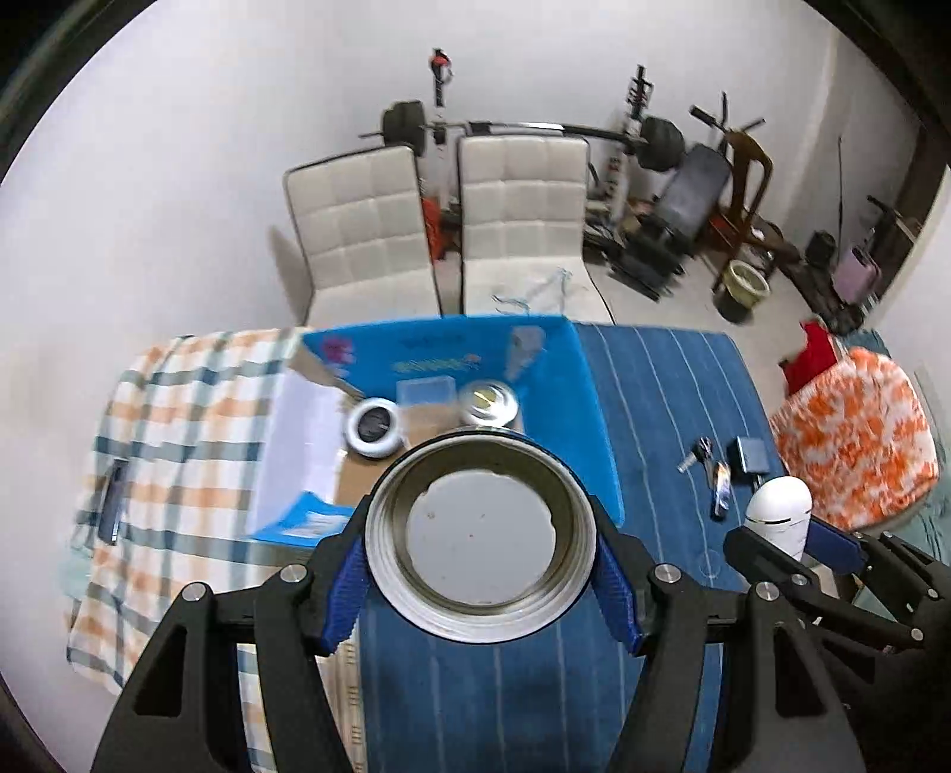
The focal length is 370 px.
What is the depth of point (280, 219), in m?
1.024
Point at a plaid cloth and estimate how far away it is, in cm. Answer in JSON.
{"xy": [186, 414], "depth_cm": 46.5}
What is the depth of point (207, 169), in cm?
59.4
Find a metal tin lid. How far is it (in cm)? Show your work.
Position in the image: (490, 404)
Endpoints: (458, 401), (518, 405)
Span in pixels = √((518 − 458)² + (405 − 401)²) = 60 px
Actual span ≈ 6.8 cm
Depth = focal length × actual span / span in pixels = 370 × 6.8 / 60 = 41.9 cm
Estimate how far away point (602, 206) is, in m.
1.895
